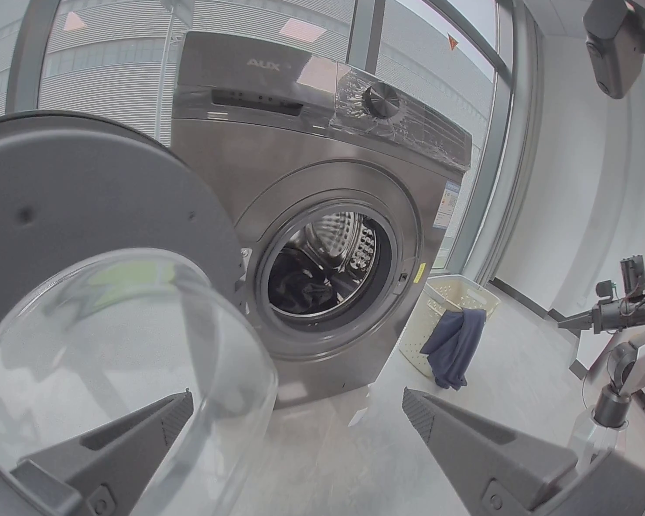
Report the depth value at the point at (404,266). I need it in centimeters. 53.8 centimeters from the camera.
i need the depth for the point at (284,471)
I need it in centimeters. Somewhere near 42.7 centimeters.
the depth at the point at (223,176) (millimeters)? Around 283 millimeters.
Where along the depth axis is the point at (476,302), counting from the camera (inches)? I'd say 38.7 inches.
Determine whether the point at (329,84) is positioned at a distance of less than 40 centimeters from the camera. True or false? true
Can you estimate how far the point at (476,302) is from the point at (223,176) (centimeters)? 117.0 centimeters
